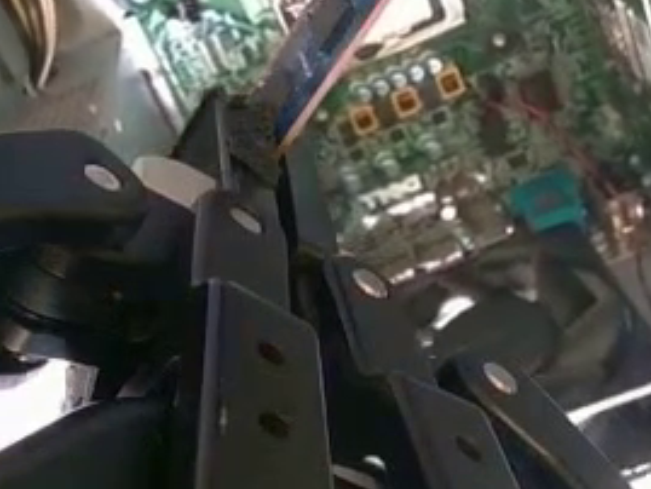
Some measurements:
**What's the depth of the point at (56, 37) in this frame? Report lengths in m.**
0.365

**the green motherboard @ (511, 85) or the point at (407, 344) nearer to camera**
point at (407, 344)

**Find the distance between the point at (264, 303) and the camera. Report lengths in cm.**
9.9

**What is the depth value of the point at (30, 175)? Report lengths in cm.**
10.1

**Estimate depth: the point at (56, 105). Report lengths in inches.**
12.9

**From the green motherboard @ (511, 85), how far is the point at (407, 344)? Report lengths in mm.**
297

